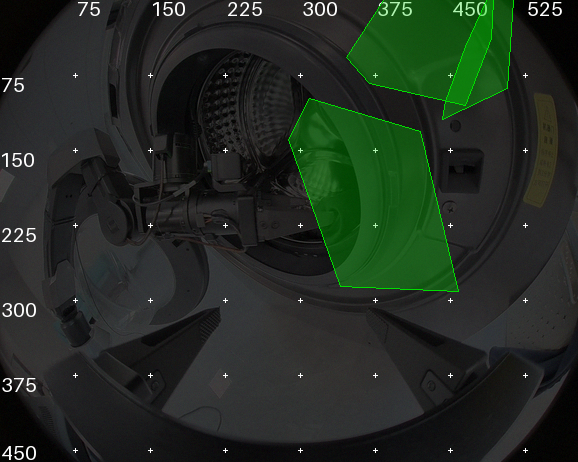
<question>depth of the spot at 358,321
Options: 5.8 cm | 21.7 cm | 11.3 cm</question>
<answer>21.7 cm</answer>
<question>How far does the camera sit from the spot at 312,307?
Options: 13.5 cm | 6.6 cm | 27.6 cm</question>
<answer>27.6 cm</answer>
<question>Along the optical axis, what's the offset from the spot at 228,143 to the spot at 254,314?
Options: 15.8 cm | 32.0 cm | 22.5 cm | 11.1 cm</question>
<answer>15.8 cm</answer>
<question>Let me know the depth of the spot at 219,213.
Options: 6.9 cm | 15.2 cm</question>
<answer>15.2 cm</answer>
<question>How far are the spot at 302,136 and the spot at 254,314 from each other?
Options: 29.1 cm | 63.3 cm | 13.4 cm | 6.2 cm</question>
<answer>63.3 cm</answer>
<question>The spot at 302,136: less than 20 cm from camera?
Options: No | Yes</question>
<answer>No</answer>
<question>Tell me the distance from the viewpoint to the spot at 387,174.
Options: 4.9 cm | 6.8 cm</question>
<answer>6.8 cm</answer>
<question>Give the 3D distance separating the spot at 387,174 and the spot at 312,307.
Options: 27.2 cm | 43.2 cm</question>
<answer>27.2 cm</answer>
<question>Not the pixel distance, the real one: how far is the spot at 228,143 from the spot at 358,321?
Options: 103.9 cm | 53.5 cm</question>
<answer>53.5 cm</answer>
